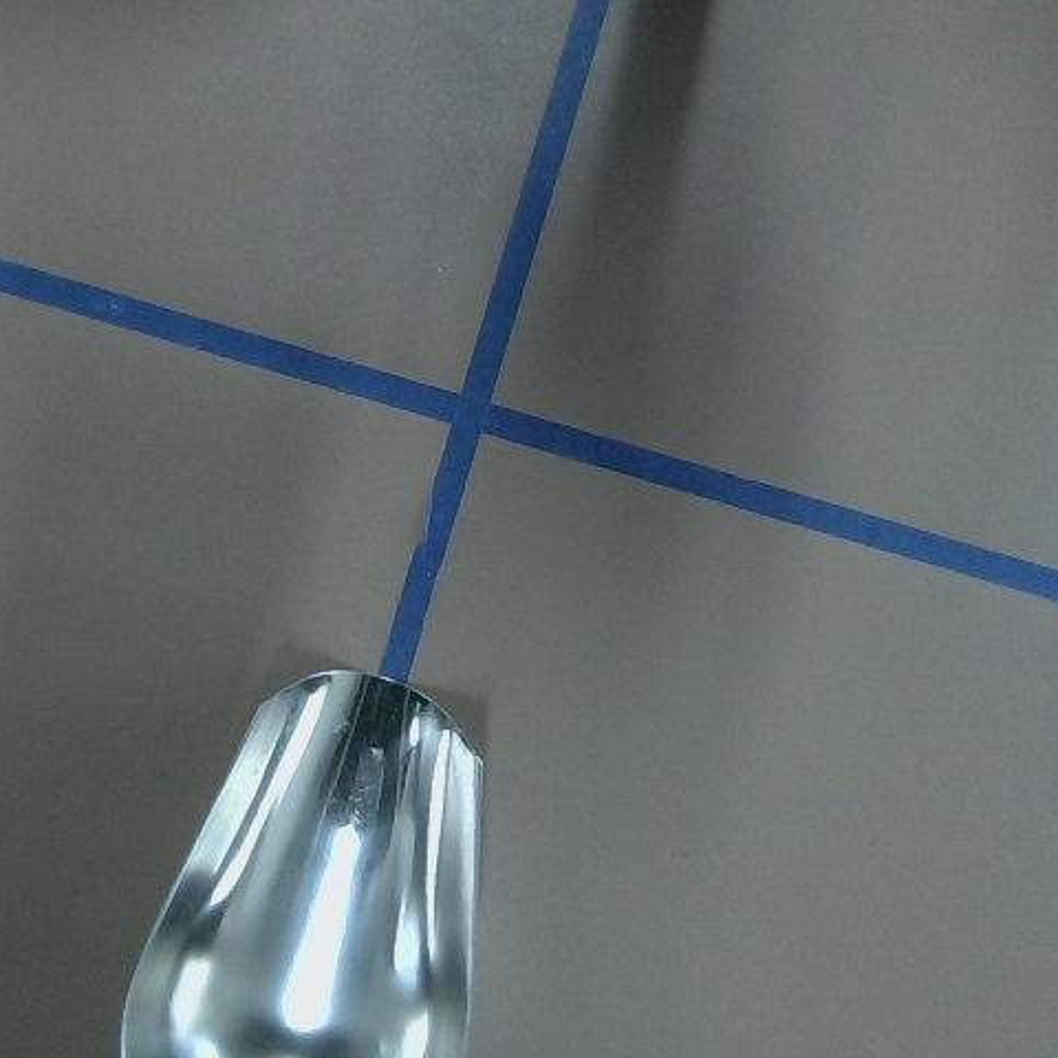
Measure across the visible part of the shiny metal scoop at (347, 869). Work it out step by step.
True size: about 8.6 cm
Edges: (188, 861), (476, 876)
Size in pixels = sqrt((476 - 188)^2 + (876 - 861)^2) = 288 px
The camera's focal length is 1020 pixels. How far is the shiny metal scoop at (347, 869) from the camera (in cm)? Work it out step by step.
Depth = focal length * true size / size in pixels = 1020 * 8.6 / 288 = 30.5 cm
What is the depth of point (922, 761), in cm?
32.8
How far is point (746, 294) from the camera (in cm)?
32.6
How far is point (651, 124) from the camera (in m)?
0.325
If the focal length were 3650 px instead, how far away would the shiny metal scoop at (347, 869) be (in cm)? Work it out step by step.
Depth = focal length * true size / size in pixels = 3650 * 8.6 / 288 = 109.0 cm
